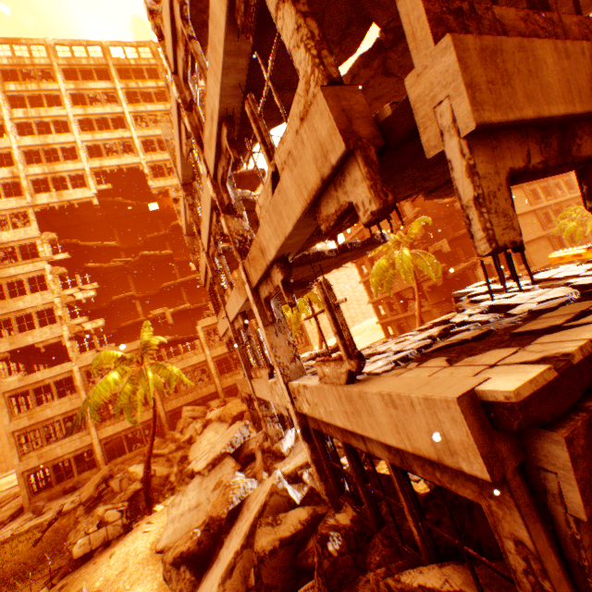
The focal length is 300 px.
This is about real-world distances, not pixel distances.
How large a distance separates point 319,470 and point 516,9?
25.1 ft

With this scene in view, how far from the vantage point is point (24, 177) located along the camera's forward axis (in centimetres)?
2642

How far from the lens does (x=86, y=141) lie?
29.0 meters

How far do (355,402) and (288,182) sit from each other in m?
3.07

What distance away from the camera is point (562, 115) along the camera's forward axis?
2.51 metres

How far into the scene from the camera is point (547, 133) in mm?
2625

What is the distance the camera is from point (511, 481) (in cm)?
236

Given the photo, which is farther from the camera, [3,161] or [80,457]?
[80,457]

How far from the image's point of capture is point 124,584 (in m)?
8.88

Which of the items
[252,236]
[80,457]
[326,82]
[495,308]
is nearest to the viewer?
[326,82]

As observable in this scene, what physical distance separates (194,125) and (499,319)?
8.31 metres

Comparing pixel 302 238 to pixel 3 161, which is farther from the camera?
pixel 3 161

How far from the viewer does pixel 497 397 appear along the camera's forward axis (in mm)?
2291

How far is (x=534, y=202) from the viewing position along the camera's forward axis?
34.4 m

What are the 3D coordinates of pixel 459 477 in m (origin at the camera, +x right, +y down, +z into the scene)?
(1.54, 1.72, 2.80)

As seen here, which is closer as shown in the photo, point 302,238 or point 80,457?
point 302,238

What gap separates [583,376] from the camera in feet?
8.02

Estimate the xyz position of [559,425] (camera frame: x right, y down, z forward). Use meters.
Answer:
(2.02, 1.00, 2.27)

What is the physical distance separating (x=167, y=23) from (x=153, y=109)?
102 feet

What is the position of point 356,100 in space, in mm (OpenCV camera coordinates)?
(588, -1900, 2875)

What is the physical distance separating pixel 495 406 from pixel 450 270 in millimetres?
26821

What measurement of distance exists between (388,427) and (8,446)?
261 ft

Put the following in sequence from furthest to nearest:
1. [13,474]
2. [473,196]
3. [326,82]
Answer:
[13,474]
[326,82]
[473,196]
